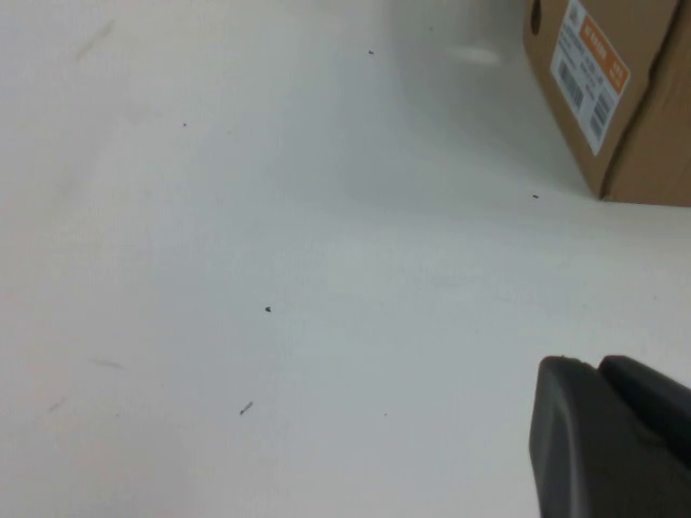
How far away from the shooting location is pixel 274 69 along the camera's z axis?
0.45 meters

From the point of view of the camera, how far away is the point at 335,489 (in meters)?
0.23

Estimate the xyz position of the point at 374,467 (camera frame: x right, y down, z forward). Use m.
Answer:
(0.011, 0.069, 0.232)

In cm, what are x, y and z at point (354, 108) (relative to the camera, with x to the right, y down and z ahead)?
(0.8, -10.6, 41.9)

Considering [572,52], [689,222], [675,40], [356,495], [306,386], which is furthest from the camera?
[572,52]

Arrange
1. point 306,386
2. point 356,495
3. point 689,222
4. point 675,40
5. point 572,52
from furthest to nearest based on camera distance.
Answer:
point 572,52
point 689,222
point 675,40
point 306,386
point 356,495

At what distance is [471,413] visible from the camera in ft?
0.83

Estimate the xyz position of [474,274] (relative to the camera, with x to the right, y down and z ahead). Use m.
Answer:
(0.063, 0.000, 0.312)

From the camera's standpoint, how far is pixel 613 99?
0.35 metres

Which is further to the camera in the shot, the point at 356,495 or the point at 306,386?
the point at 306,386

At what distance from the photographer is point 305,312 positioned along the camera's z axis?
11.17 inches

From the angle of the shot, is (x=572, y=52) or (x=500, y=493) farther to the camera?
(x=572, y=52)

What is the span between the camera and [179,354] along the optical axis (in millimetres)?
260

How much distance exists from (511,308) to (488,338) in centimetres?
2.4

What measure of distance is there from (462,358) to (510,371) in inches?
0.78

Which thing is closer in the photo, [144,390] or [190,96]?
[144,390]

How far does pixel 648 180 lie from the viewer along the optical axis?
1.161ft

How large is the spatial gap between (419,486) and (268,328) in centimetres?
9.0

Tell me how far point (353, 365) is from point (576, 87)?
0.24 m

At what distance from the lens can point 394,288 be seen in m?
0.30

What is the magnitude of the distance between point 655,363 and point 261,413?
16.9 cm

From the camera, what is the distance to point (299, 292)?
11.50 inches

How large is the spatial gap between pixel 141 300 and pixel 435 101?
0.25 m
